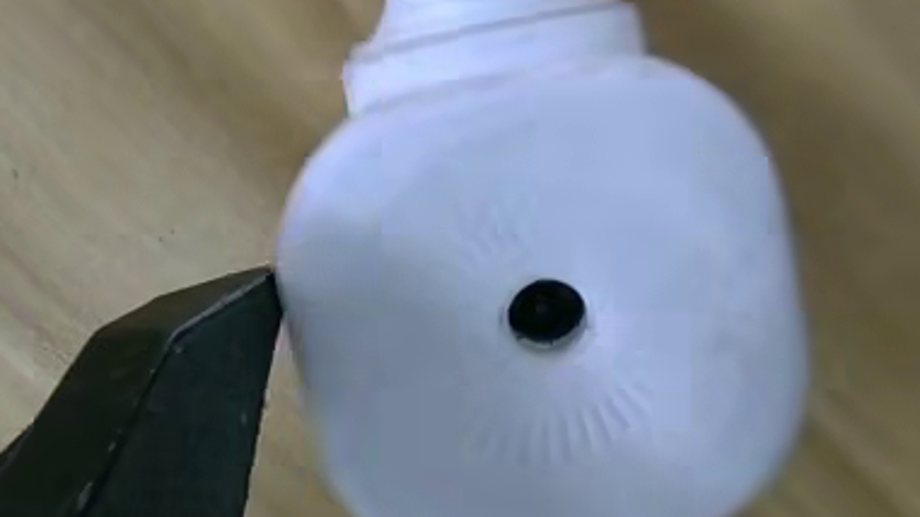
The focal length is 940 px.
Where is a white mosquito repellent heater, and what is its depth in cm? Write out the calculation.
Location: (539, 317)
Opposite edges: (285, 216), (744, 121)
Size in the image = sqrt((744 - 285)^2 + (216 - 121)^2) = 469 px
Real size: about 4.8 cm
Distance = focal length * real size / size in the image = 940 * 4.8 / 469 = 9.6 cm
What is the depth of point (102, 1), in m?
0.13
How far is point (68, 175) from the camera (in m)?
0.13
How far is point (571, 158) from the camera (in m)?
0.09
